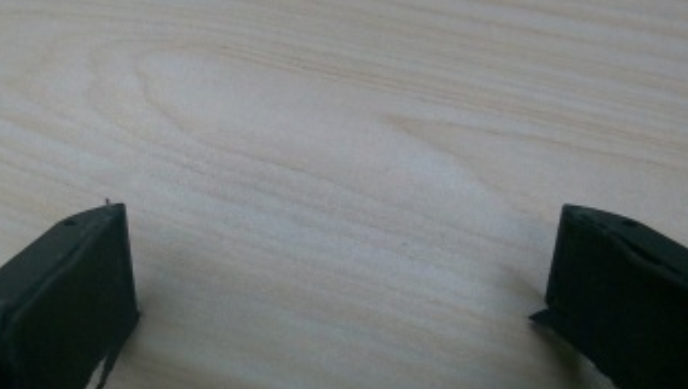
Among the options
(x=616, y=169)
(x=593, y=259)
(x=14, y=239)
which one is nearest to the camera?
(x=593, y=259)

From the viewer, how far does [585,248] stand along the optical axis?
79 mm

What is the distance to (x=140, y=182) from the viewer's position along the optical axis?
10.9cm

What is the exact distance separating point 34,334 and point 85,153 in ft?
0.22

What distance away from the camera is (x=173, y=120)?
0.12 metres

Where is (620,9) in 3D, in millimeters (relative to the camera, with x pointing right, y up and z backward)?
(81, 54, -149)

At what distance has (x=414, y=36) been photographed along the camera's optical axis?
0.14 meters

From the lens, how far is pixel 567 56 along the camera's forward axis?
138 millimetres

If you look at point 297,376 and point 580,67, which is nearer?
point 297,376

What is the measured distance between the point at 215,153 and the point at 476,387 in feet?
0.25

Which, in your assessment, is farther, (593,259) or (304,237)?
(304,237)

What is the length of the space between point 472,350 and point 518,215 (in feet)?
0.11

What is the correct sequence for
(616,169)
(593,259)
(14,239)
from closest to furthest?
1. (593,259)
2. (14,239)
3. (616,169)

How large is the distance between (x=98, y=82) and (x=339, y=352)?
93 millimetres

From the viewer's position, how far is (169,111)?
0.12 meters

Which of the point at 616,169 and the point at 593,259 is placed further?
the point at 616,169

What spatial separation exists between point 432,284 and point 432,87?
5.4cm

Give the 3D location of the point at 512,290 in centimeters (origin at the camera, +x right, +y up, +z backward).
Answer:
(3.5, -2.0, -10.5)

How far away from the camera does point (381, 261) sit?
10.5 cm

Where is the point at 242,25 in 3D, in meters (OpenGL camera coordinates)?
(-0.029, 0.049, -0.135)

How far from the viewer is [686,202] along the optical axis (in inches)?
4.66

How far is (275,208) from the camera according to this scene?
10.9 cm

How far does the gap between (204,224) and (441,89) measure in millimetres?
70
